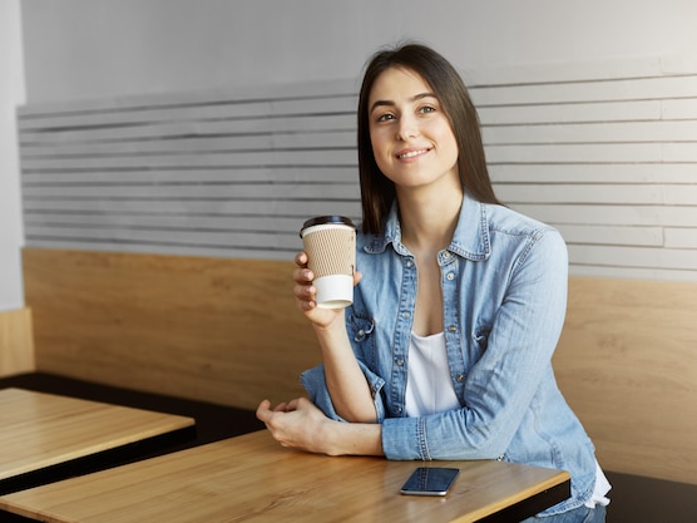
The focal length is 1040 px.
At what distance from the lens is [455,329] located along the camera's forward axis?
6.37 feet

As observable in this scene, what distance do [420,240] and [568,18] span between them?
2.94 feet

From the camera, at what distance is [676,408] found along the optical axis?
97.5 inches

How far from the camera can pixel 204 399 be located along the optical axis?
11.5ft

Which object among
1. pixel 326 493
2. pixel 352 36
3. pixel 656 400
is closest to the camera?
pixel 326 493

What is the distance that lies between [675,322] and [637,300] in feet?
0.34

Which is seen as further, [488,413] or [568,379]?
[568,379]

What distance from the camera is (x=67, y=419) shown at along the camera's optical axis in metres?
2.30

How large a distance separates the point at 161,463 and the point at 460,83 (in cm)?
91

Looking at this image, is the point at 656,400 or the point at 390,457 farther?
the point at 656,400

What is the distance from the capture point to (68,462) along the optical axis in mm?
2018

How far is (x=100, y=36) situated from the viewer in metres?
3.71

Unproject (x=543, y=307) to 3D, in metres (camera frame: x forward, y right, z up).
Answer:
(1.85, 0.35, -0.08)

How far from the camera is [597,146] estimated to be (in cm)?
258

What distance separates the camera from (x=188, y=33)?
346cm

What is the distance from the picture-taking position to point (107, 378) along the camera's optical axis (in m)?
3.80

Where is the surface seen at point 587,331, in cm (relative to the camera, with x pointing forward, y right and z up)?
(259, 59, -17)

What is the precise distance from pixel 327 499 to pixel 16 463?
0.71 meters

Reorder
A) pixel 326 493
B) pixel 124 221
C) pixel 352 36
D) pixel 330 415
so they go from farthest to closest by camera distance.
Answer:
pixel 124 221 > pixel 352 36 > pixel 330 415 > pixel 326 493

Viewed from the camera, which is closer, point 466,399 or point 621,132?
point 466,399

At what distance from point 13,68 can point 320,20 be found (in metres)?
1.46

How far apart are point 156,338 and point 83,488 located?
76.7 inches

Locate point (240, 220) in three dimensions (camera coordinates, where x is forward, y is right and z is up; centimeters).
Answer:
(339, -35, 13)
